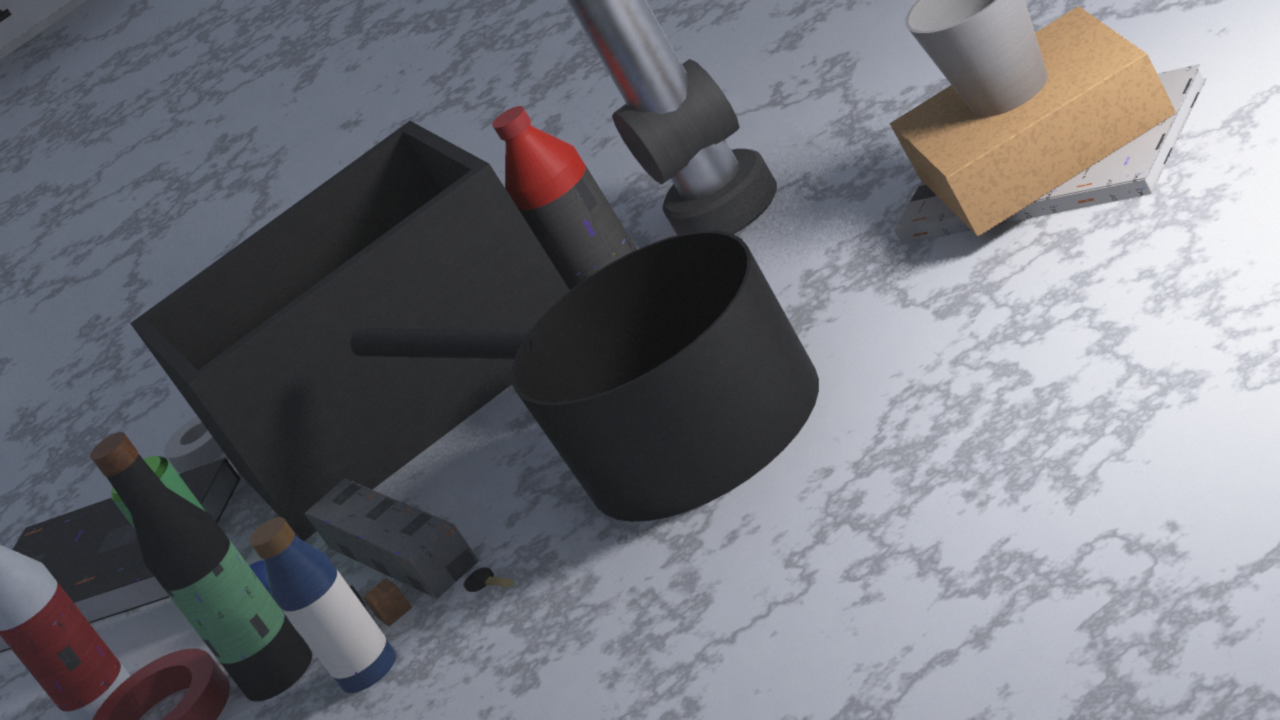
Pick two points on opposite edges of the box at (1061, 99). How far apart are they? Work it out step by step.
Real span ≈ 19.3 cm
Edge pixels: (926, 184), (1142, 50)
Span in pixels = √((1142 − 926)² + (184 − 50)²) = 254 px
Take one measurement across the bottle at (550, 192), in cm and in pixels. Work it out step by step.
Real span ≈ 6.7 cm
Edge pixels: (520, 212), (587, 169)
Span in pixels = √((587 − 520)² + (212 − 169)²) = 80 px
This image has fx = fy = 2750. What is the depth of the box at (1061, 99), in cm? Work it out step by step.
Depth = focal length × real span / span in pixels = 2750 × 19.3 / 254 = 209.0 cm
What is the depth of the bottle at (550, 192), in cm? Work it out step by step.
Depth = focal length × real span / span in pixels = 2750 × 6.7 / 80 = 230.3 cm
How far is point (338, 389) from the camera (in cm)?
222.5
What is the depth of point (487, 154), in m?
2.732
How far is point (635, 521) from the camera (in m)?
2.000
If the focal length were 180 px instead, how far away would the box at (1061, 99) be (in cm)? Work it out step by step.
Depth = focal length × real span / span in pixels = 180 × 19.3 / 254 = 13.7 cm
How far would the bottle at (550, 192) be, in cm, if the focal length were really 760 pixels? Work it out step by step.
Depth = focal length × real span / span in pixels = 760 × 6.7 / 80 = 63.6 cm
